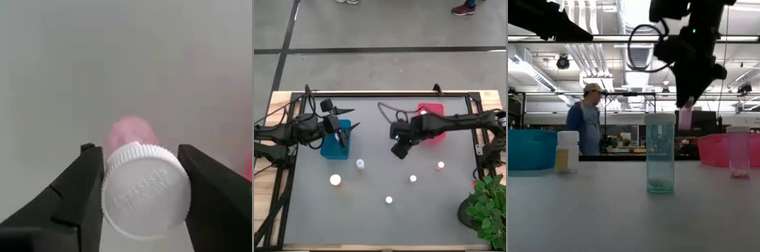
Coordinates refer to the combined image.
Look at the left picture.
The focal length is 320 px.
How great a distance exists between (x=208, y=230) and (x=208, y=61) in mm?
161

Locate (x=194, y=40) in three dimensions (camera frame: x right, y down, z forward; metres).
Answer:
(0.047, -0.059, 0.220)

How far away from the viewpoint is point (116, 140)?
221mm

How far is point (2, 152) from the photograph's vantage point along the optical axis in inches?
8.53

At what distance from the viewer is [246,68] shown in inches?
8.84

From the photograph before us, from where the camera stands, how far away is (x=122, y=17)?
0.215 meters

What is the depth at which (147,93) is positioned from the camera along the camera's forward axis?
22.1 cm

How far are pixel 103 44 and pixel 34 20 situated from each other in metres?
0.048

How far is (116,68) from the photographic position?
21.8cm

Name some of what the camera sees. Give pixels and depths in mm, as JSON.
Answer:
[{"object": "small pink bottle", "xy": [142, 183], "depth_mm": 92}]

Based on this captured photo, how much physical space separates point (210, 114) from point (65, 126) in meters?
0.100

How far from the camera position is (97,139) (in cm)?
22.1

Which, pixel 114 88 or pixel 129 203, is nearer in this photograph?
pixel 129 203

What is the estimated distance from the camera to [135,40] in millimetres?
217

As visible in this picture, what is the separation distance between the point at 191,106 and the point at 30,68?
11.3 cm

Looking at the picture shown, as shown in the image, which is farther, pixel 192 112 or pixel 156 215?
pixel 192 112

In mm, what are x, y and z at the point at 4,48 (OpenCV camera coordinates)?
(-81, -52, 211)
